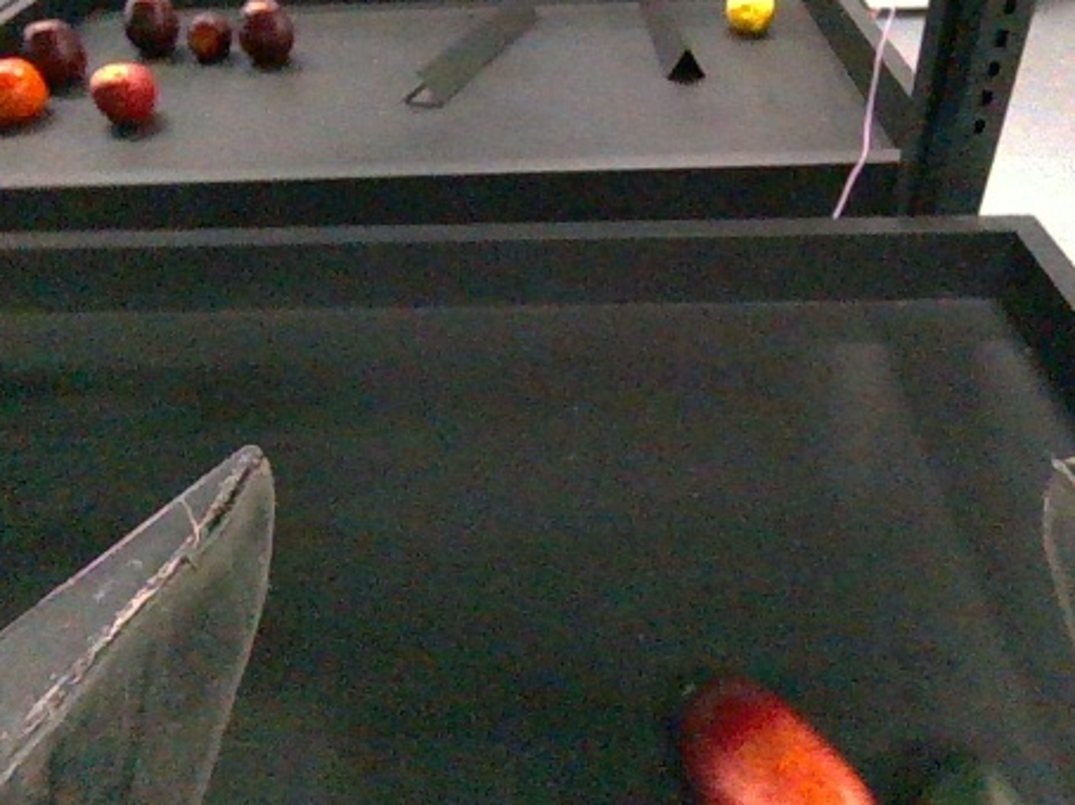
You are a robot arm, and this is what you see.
Dragging a cursor across the photo from the left edge to the right edge, which would it pass first, the small yellow fruit at column 751, row 1 or the red apple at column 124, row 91?
The red apple.
If the camera wanted to lean toward the red apple, which way would it lean, right or left?
Left.
If I push the small yellow fruit at column 751, row 1 from its right side, will it move toward the centre or away from the centre of the photo?
Toward the centre.
